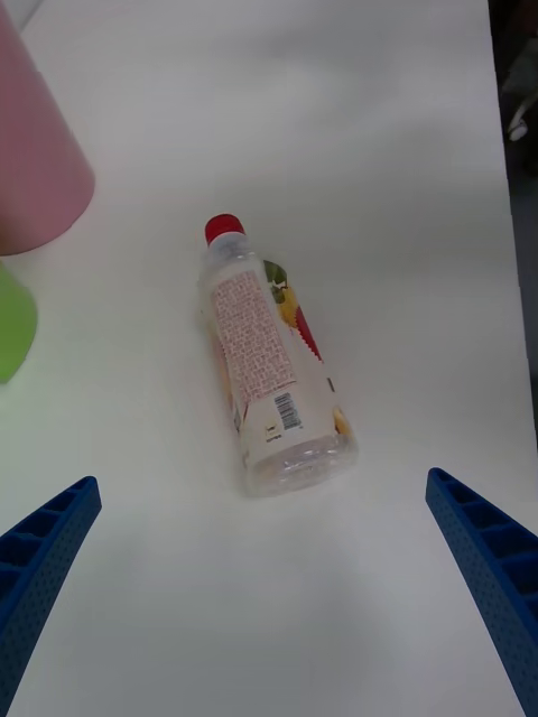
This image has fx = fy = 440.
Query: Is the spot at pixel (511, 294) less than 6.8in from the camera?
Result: Nope.
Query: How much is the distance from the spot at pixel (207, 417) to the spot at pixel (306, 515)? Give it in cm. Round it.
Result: About 10cm.
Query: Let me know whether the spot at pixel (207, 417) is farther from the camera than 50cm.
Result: Nope.
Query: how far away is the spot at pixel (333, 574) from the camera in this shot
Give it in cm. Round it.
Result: About 27cm.
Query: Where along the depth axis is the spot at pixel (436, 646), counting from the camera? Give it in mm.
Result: About 242mm.
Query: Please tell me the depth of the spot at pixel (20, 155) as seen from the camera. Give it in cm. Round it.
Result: About 35cm.
